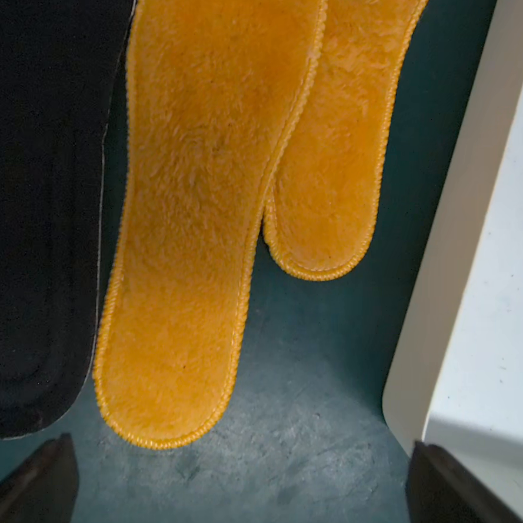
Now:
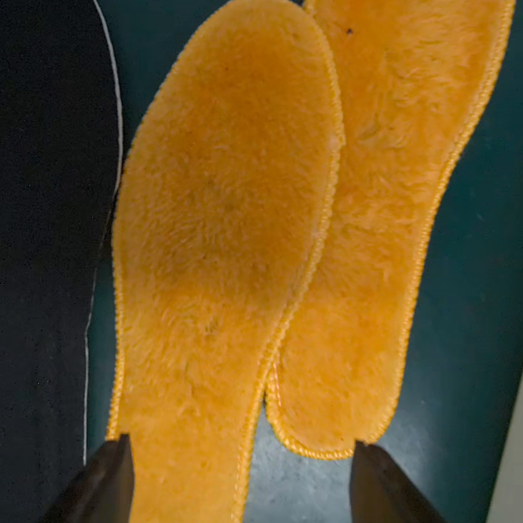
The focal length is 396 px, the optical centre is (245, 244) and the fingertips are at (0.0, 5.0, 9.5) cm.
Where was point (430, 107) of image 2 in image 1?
out of view
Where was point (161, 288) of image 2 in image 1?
[173, 106]
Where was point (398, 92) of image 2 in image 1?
out of view
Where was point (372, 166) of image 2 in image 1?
[352, 16]
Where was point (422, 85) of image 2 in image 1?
out of view
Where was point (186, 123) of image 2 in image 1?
out of view
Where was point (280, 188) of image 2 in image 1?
[280, 18]
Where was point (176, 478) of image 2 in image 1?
[184, 290]
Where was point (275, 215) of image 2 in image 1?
[276, 41]
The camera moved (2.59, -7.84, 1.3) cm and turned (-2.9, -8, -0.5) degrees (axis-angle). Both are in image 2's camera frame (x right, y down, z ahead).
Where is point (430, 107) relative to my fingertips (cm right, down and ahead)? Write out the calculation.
In image 1: out of view, so can't triangulate
Depth ≈ 14.6 cm
Right of the camera ≈ 6.9 cm
Down from the camera ≈ -4.7 cm
From the fingertips = (right, down, depth) - fingertips = (6.9, -4.7, 14.6) - (0.0, 5.0, 9.5) = (6.9, -9.7, 5.1) cm
Is that point where the fingertips would close? no
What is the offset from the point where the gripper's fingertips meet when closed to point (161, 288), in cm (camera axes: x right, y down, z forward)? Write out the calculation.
In image 1: (173, 106)
Lens distortion: small
Corrected for the turn = (173, 106) rotated by (2.9, 8, 0.5) degrees = (230, 85)
Disparity in y = 85 - 288 = -203 px
Pixels from centre = 85 - 244 = -159 px
Depth = (focal length × move down - pixels from centre × move ahead) / disparity = (396 × (-7.84) - (-159) × 1.3) / (-203) = (-3104.64 - (-206.7)) / (-203) = -2897.94 / (-203) = 14.3 cm
Right of the camera = (x - centre x) × depth / focal length = (161 - 245) × 14.3 / 396 = -3.0 cm
Down from the camera = (y - centre y) × depth / focal length = (288 - 244) × 14.3 / 396 = 1.6 cm
From the fingertips = (right, down, depth) - fingertips = (-3.0, 1.6, 14.3) - (0.0, 5.0, 9.5) = (-3.0, -3.4, 4.8) cm
Is that point where the fingertips would close? no
